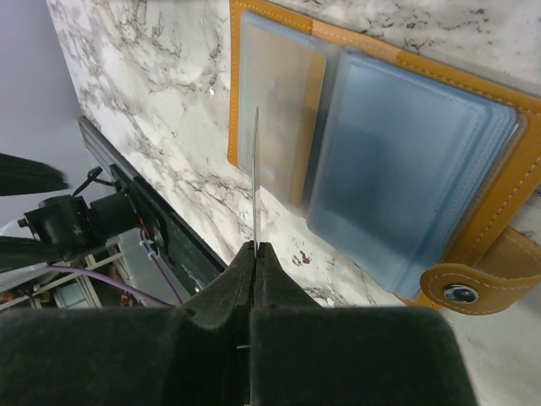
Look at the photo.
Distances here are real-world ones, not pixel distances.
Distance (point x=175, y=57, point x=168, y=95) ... 4.4 cm
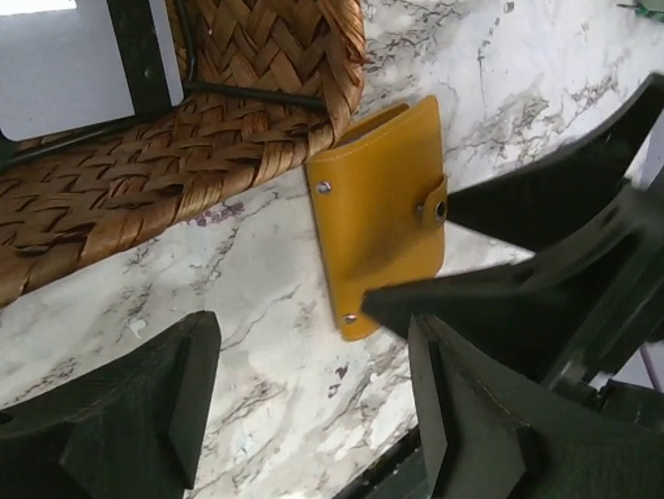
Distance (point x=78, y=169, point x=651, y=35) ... 55.3 cm
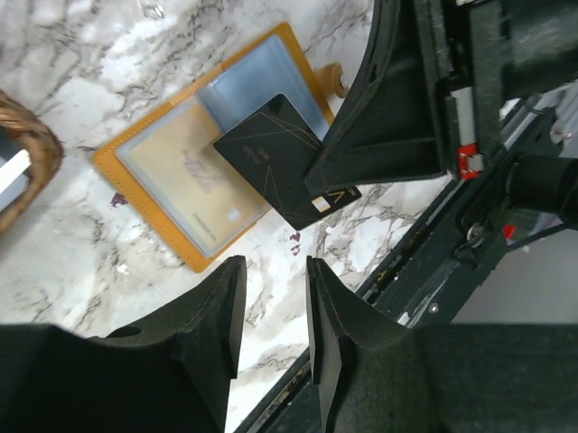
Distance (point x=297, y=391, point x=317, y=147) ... 24.1 cm
